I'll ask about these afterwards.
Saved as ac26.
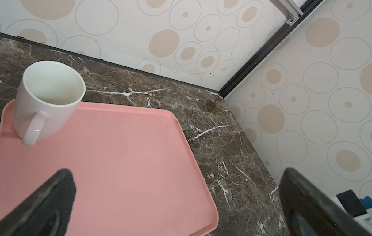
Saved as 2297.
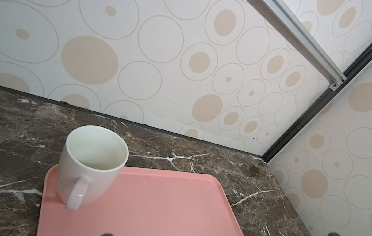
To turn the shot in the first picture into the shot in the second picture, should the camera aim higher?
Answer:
yes
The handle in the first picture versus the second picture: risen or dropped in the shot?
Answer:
risen
